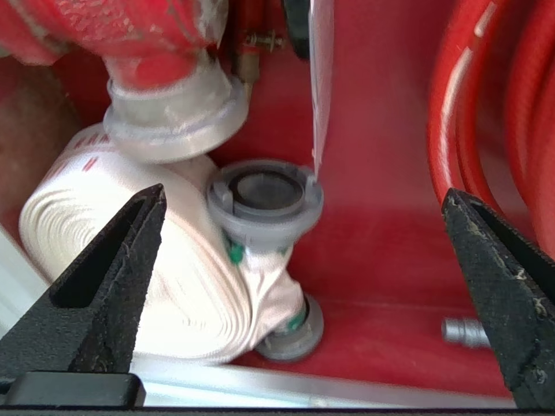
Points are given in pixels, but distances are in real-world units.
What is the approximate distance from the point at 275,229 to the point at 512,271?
0.23 metres

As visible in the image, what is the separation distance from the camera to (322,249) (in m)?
0.48

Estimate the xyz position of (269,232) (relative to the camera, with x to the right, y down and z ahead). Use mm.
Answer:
(-7, 21, 318)

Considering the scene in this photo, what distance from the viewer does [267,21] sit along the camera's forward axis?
0.28 m

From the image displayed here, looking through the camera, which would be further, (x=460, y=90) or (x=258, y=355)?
(x=258, y=355)

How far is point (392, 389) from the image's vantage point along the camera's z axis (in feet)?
1.30

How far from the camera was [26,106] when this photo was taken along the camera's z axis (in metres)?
0.34

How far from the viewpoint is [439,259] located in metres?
0.46

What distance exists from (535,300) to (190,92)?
0.22 metres

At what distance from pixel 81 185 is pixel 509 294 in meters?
0.29

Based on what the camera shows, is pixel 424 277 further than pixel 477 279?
Yes

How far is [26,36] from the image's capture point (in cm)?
22.8

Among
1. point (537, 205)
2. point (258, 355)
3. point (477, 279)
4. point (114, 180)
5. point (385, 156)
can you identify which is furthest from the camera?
point (258, 355)

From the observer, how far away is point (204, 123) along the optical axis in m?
0.25

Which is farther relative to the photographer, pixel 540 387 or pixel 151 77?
pixel 151 77

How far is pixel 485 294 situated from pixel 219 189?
0.845 ft

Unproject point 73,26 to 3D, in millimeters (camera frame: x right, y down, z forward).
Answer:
(-113, -101, 206)

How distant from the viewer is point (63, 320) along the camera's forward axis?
74mm

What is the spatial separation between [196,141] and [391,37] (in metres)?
0.18

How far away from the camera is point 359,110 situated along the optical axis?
342mm

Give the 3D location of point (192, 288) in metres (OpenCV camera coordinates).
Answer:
(-0.084, 0.080, 0.370)

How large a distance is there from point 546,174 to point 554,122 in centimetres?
3.0

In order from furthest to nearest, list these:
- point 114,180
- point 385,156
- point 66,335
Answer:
1. point 385,156
2. point 114,180
3. point 66,335
